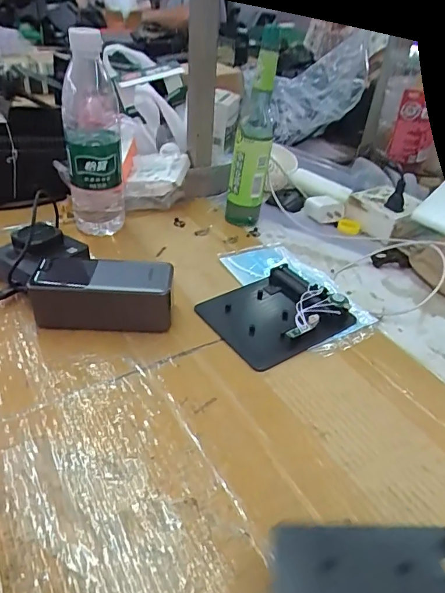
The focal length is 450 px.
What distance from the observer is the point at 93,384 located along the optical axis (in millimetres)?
377

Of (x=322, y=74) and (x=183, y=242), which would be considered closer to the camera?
(x=183, y=242)

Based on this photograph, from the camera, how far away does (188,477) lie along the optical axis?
31.6cm

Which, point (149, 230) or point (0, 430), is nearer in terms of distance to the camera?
point (0, 430)

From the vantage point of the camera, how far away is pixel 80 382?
381mm

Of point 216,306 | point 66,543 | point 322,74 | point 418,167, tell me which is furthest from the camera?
point 322,74

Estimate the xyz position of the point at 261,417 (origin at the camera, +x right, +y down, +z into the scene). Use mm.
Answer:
(31, 97, 362)

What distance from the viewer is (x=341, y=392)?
0.387m

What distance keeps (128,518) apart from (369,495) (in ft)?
0.540

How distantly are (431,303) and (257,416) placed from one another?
268mm

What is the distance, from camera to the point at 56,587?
0.257 meters

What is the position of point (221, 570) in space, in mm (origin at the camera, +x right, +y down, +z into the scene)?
(-1, 163, 268)

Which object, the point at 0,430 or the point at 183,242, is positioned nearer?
the point at 0,430

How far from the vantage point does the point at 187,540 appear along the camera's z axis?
0.282 m

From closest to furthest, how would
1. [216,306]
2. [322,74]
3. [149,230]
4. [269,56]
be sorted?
[216,306] < [269,56] < [149,230] < [322,74]

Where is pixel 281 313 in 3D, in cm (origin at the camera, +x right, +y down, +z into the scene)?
(6.0, 1.8, 46.1)

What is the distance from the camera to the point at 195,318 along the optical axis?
46.3 centimetres

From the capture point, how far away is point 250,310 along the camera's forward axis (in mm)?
469

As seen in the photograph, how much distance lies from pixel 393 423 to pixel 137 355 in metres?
0.226

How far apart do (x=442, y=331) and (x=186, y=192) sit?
402mm

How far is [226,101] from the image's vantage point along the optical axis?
31.11 inches

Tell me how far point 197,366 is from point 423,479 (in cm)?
19.9

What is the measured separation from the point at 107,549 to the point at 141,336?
19.3 cm
